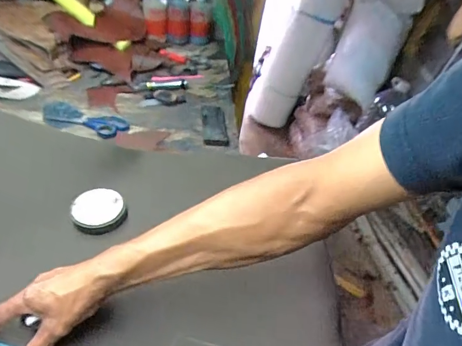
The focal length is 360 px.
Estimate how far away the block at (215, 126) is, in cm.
82.4
